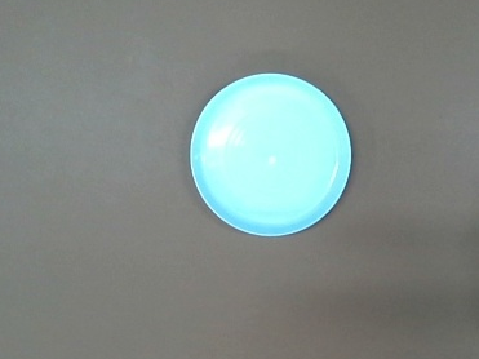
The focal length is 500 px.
Measured across, the light blue plate comes to 19cm.
